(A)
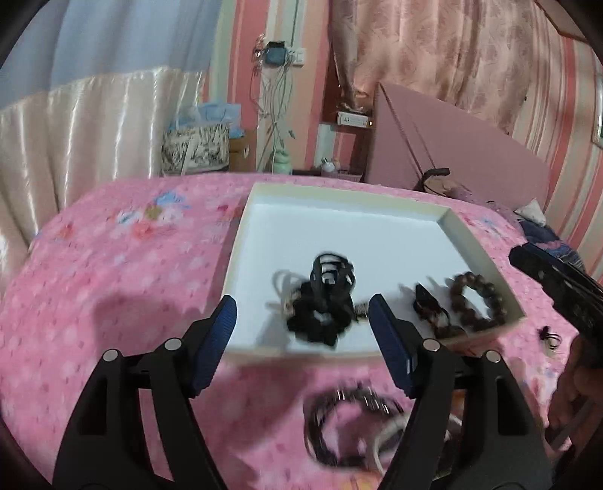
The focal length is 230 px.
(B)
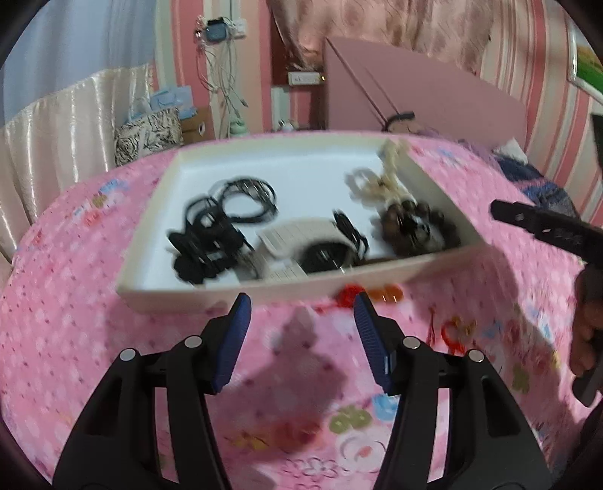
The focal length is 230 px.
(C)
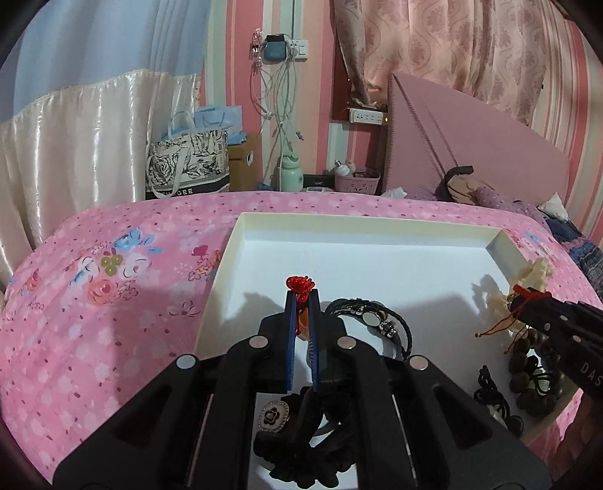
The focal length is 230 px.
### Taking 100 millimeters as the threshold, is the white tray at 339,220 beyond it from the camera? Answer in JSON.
{"result": true}

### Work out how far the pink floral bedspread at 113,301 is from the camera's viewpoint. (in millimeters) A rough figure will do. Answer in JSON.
{"result_mm": 156}

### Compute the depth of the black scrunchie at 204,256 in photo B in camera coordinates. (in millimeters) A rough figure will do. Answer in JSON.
{"result_mm": 166}

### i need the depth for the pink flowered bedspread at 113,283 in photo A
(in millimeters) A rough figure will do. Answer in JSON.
{"result_mm": 181}

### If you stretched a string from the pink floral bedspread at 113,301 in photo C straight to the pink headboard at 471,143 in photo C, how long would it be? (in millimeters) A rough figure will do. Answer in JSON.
{"result_mm": 1301}

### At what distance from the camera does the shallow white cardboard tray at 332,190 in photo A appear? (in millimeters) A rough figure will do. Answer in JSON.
{"result_mm": 327}

